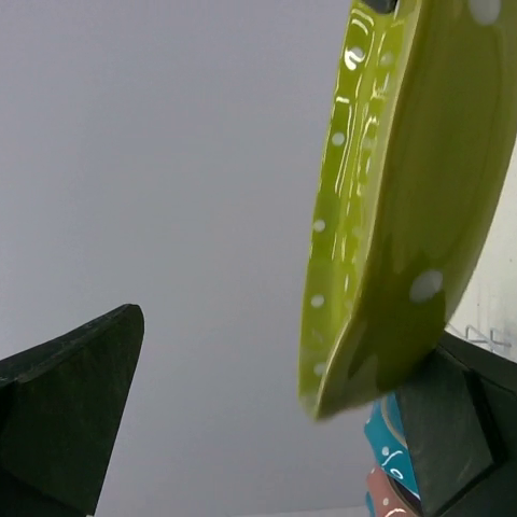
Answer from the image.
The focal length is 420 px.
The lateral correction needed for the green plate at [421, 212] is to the right.
